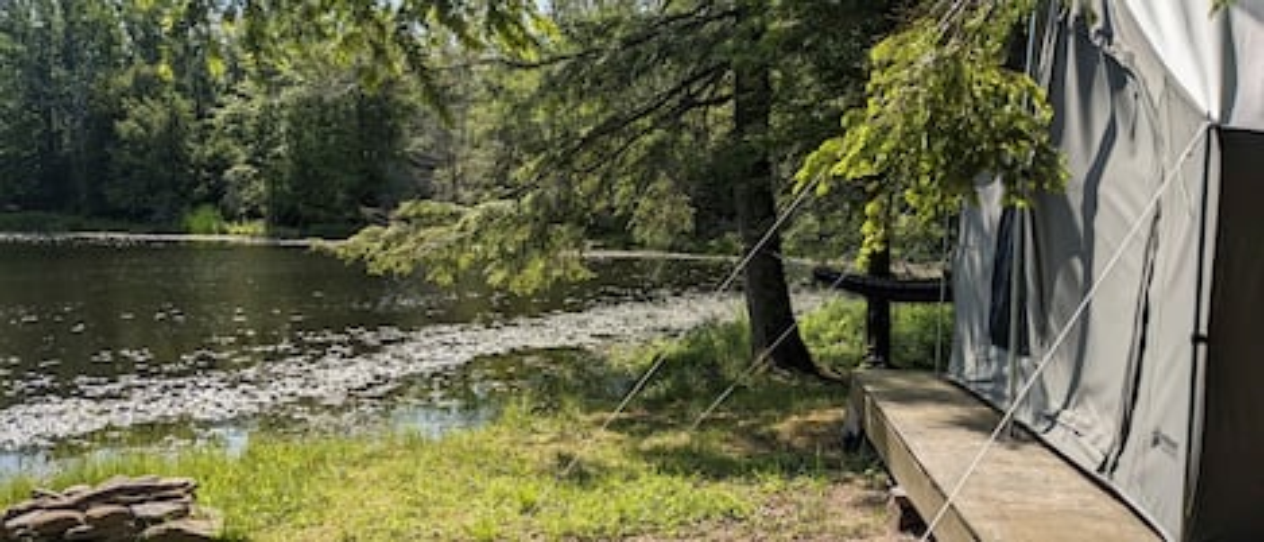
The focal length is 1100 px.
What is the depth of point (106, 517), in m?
5.738
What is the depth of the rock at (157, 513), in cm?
587.9
